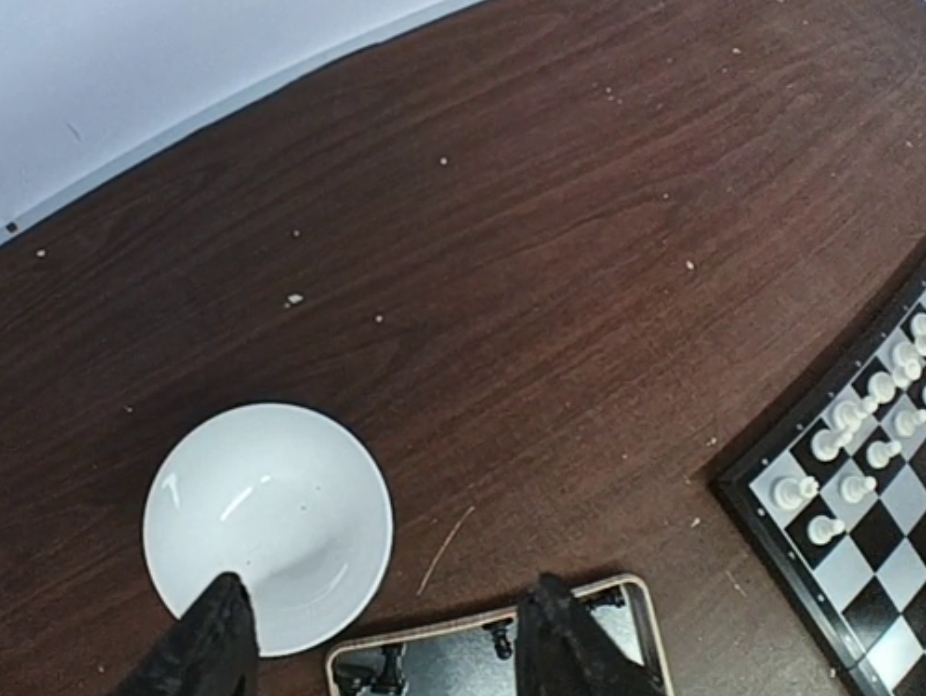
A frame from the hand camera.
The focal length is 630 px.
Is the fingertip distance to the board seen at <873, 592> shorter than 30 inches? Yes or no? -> yes
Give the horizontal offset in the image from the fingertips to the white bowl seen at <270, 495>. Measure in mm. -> left: 60 millimeters
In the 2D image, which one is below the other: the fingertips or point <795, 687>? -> point <795, 687>
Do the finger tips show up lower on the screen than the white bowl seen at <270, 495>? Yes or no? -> yes
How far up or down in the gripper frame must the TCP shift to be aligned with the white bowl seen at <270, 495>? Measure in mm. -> down: 147 millimeters
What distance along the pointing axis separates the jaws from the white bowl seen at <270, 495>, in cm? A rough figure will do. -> 18 centimeters
